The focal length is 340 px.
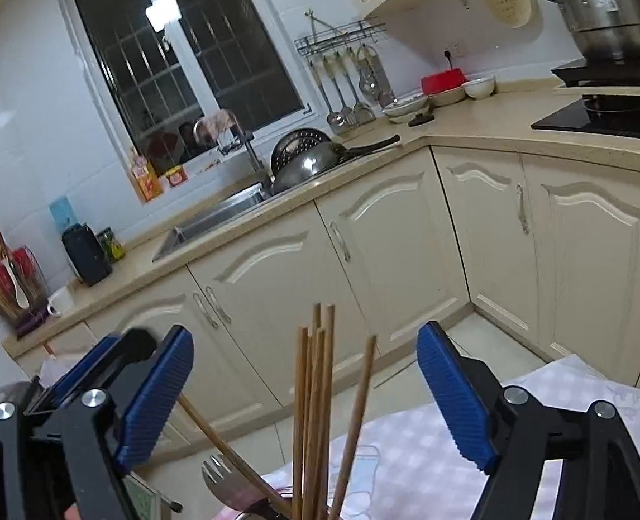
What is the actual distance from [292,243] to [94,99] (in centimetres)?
115.6

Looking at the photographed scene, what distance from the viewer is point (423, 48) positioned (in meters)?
1.480

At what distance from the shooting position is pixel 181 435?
46.72 inches

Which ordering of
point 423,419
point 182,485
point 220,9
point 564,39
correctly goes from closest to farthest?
point 423,419
point 564,39
point 182,485
point 220,9

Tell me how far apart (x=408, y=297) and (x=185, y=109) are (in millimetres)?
1282

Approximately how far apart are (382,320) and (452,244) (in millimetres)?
379

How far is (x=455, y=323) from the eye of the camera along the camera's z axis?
135.5 centimetres

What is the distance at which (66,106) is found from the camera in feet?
3.748

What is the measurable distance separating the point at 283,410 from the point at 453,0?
1.884m

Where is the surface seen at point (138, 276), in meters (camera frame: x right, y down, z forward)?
(-0.555, 0.057, 0.957)

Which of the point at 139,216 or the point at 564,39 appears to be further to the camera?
the point at 139,216

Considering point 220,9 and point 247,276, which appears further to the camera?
point 220,9

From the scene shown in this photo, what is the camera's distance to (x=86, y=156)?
1247 mm

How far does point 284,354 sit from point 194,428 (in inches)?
19.85

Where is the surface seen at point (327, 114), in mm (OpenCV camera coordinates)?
(39, -677, 1508)

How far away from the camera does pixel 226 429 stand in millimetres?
1225

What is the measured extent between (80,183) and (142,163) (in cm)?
32.1

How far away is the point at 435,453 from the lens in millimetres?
273

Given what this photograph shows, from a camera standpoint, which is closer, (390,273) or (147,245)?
(390,273)

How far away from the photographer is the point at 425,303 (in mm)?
1272

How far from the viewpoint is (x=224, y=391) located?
3.813 feet

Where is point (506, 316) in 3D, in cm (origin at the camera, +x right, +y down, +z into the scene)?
(67.0, 21.1, 110.0)

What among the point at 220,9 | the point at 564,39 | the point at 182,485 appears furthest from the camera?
the point at 220,9
